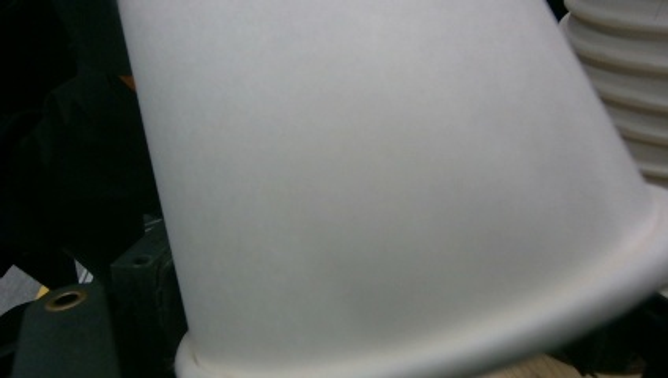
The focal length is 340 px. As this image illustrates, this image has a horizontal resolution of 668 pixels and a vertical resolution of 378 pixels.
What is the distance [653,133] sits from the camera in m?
0.113

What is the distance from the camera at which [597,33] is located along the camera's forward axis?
0.117 m

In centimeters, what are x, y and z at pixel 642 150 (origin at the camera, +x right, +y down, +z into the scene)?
(10.8, -1.3, 11.9)

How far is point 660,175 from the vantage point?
120 millimetres

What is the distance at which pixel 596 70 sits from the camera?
0.122 meters

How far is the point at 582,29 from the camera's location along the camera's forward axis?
0.408ft

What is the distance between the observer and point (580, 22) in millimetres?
125

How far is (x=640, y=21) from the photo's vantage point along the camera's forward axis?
10.3 cm

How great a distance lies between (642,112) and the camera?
0.114 metres

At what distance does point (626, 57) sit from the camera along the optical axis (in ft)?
0.359
